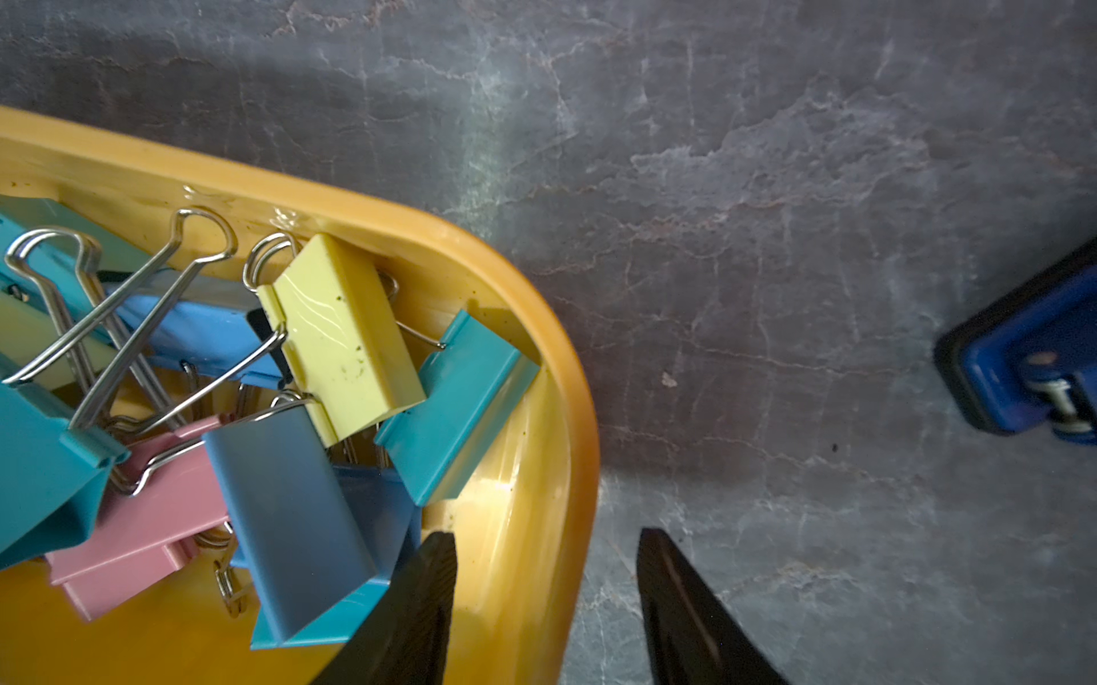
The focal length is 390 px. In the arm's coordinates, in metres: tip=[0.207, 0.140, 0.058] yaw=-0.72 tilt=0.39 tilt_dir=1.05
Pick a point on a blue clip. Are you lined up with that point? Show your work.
Blue clip: at (477, 377)
Where the gripper would land: (543, 557)
Gap right in the picture ≈ -0.022 m
Gap up in the picture ≈ 0.038 m
Picture right, in the arm's axes = (cos(yaw), sin(yaw)) = (cos(-0.72), sin(-0.72)) = (0.752, -0.659)
Picture up, in the arm's axes = (-sin(yaw), cos(yaw)) = (0.659, 0.752)
Move = gap right · picture right + gap up · picture up = -0.022 · (0.752, -0.659) + 0.038 · (0.659, 0.752) = (0.008, 0.043) m
Target = tip + move = (0.207, 0.140) + (0.008, 0.043) = (0.215, 0.183) m
Distance to move = √(0.008² + 0.043²) = 0.044 m
Lined up (within 0.02 m)? 0.044 ≥ 0.02, so no
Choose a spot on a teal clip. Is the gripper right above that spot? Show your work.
Teal clip: at (386, 515)
Where the gripper would land: (543, 557)
Gap right in the picture ≈ -0.053 m
Gap up in the picture ≈ -0.005 m, after correcting for the viewing angle (in raw pixels, the point is above the landing spot)
Picture right, in the arm's axes = (cos(yaw), sin(yaw)) = (cos(-0.72), sin(-0.72)) = (0.752, -0.659)
Picture up, in the arm's axes = (-sin(yaw), cos(yaw)) = (0.659, 0.752)
Move = gap right · picture right + gap up · picture up = -0.053 · (0.752, -0.659) + (-0.005) · (0.659, 0.752) = (-0.043, 0.031) m
Target = tip + move = (0.207, 0.140) + (-0.043, 0.031) = (0.164, 0.171) m
Distance to move = √((-0.043)² + 0.031²) = 0.053 m
Lined up (within 0.02 m)? 0.053 ≥ 0.02, so no
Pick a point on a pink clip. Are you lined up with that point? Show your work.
Pink clip: at (139, 546)
Where the gripper would land: (543, 557)
Gap right in the picture ≈ -0.122 m
Gap up in the picture ≈ -0.010 m, after correcting for the viewing angle (in raw pixels, the point is above the landing spot)
Picture right, in the arm's axes = (cos(yaw), sin(yaw)) = (cos(-0.72), sin(-0.72)) = (0.752, -0.659)
Picture up, in the arm's axes = (-sin(yaw), cos(yaw)) = (0.659, 0.752)
Move = gap right · picture right + gap up · picture up = -0.122 · (0.752, -0.659) + (-0.010) · (0.659, 0.752) = (-0.098, 0.073) m
Target = tip + move = (0.207, 0.140) + (-0.098, 0.073) = (0.109, 0.213) m
Distance to move = √((-0.098)² + 0.073²) = 0.122 m
Lined up (within 0.02 m)? 0.122 ≥ 0.02, so no
